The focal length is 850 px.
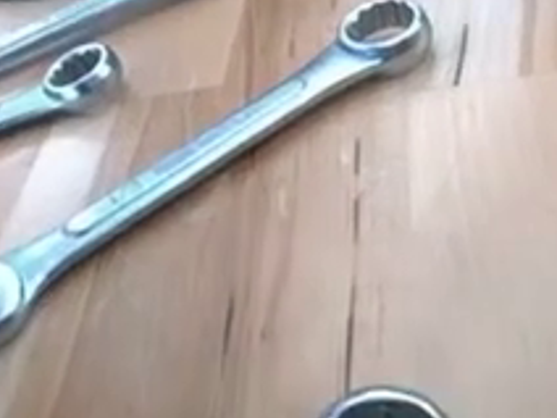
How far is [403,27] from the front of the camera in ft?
0.721

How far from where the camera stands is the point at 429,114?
0.648ft

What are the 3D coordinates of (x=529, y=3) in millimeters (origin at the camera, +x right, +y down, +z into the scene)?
(63, -51, 217)

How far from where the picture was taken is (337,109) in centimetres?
20.8

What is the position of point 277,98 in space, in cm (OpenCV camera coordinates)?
(0.0, -2.6, 20.9)

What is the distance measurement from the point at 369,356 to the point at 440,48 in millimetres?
94

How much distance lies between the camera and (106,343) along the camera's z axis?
0.173 m

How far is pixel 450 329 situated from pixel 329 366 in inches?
0.90

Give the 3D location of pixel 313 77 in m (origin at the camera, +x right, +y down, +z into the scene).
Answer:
(0.009, -0.031, 0.211)

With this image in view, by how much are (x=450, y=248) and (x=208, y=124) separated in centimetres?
7.5

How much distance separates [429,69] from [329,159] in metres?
0.036

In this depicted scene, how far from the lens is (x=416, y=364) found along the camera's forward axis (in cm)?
14.8

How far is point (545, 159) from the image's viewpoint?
0.176 m

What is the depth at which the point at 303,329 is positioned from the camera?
0.161 m

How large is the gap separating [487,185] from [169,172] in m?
0.073

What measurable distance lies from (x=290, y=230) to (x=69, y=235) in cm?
5.2

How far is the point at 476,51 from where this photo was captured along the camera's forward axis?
0.210 meters

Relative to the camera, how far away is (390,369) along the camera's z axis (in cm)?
14.8
